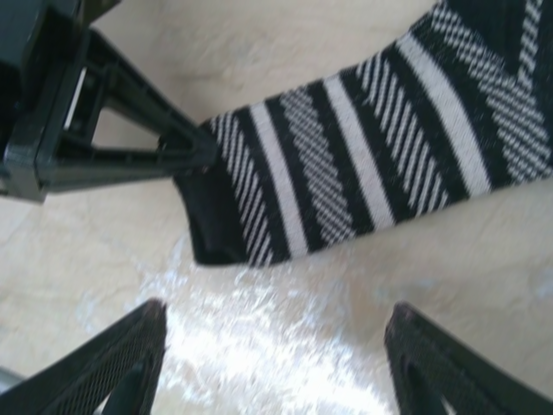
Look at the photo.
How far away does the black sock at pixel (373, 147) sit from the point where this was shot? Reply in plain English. About 16.3 cm.
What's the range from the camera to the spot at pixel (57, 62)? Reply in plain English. It's roughly 13.2 cm from the lens.
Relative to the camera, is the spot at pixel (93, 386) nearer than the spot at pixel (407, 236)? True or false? True
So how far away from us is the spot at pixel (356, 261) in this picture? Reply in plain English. Somewhere near 16.7 cm.
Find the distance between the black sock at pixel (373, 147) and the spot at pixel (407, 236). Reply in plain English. The distance is about 4.5 cm.
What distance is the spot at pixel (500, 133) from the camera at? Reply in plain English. Maybe 14.6 cm.
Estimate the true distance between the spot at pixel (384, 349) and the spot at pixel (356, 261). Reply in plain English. They're about 4.2 cm apart.
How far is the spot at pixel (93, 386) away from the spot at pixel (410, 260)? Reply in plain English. Roughly 13.7 cm.
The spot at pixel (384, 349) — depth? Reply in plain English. I'd estimate 15.7 cm.
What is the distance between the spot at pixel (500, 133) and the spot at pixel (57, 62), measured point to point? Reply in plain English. I get 18.4 cm.
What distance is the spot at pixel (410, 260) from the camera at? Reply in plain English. Its depth is about 15.9 cm.
